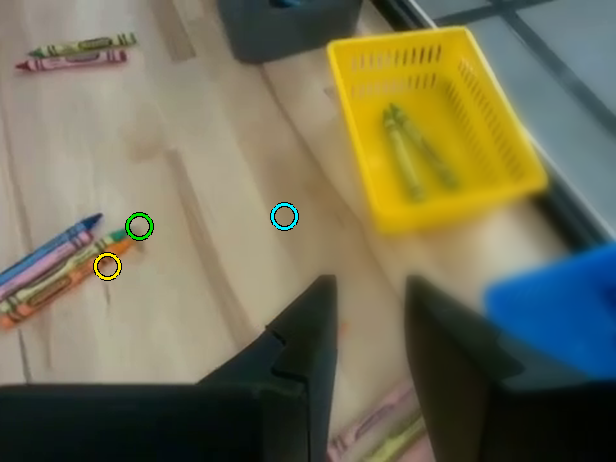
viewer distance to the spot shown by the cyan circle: 30.8cm.
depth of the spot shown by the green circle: 30.9cm.
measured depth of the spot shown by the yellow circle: 29.7cm.
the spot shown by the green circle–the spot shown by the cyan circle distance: 10.4cm.
